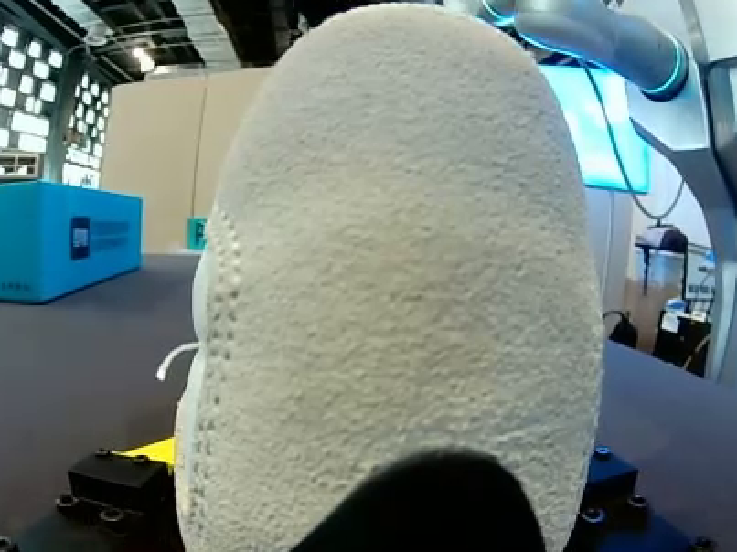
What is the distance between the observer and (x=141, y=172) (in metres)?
2.235

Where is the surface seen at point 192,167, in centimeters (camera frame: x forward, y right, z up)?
(224.6, -112.6, 71.0)

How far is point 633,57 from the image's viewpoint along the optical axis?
393mm

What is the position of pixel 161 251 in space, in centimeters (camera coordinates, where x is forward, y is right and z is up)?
(229.4, -136.2, 17.1)

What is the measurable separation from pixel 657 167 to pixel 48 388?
131.37 inches

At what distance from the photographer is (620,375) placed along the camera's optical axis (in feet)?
0.882

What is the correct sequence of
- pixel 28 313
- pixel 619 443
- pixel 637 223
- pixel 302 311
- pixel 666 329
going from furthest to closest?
pixel 637 223 > pixel 666 329 > pixel 28 313 > pixel 619 443 > pixel 302 311

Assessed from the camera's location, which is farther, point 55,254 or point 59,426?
point 55,254

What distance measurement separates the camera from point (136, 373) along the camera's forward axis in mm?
206

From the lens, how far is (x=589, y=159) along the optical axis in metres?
1.588

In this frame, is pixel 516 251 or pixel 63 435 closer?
pixel 516 251

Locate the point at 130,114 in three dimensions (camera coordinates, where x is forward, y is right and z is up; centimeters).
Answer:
(217.3, -165.7, 115.5)

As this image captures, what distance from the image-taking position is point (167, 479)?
0.067m

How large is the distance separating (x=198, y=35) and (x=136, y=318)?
18.817 ft

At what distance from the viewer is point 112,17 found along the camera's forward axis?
376.4cm

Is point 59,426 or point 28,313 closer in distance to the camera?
point 59,426

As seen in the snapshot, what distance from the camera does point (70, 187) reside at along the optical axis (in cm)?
37.0

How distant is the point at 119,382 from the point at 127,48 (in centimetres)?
676.0

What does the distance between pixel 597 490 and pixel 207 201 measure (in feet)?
8.239

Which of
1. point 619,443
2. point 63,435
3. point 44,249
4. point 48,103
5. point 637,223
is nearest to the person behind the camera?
point 63,435

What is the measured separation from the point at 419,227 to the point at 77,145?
22.117 feet

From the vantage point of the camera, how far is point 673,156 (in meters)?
0.465

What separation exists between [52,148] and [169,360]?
21.152 feet
